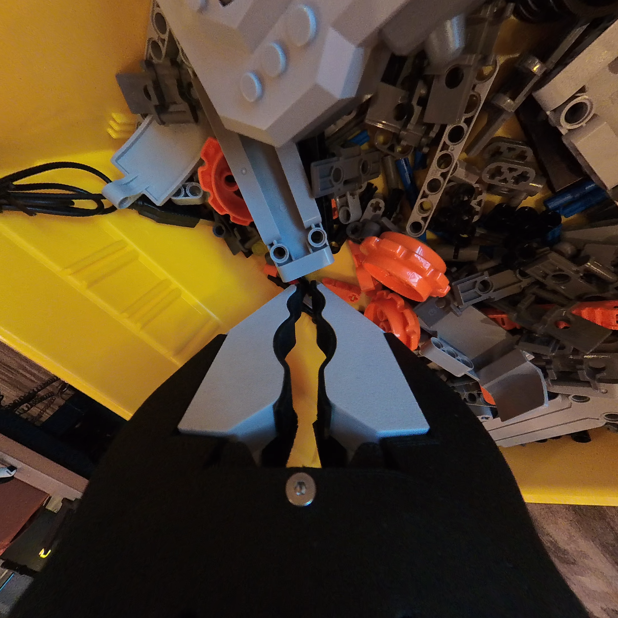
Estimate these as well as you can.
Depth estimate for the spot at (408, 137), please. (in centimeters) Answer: Approximately 9.2 cm.
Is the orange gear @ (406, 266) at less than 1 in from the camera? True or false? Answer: false
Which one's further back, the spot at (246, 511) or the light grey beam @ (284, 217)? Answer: It's the light grey beam @ (284, 217).
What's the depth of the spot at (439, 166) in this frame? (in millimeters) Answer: I'd estimate 97 mm.
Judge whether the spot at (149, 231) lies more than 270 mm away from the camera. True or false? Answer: false
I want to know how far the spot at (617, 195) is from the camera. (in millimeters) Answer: The spot at (617, 195) sits about 81 mm away.
